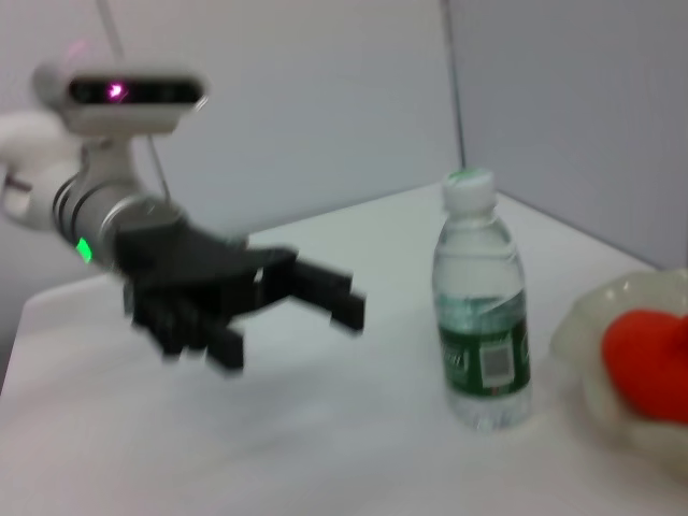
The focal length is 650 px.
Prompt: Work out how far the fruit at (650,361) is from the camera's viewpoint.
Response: approx. 41.2 centimeters

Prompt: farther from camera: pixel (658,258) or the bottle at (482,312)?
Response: pixel (658,258)

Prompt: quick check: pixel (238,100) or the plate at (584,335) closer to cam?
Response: the plate at (584,335)

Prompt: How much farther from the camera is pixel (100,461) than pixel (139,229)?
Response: approx. 8.4 centimeters

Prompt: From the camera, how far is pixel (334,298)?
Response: approx. 37.9 centimeters

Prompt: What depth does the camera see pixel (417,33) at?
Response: approx. 83.2 centimeters

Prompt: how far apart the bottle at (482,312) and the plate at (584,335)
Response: approx. 9.6 centimeters

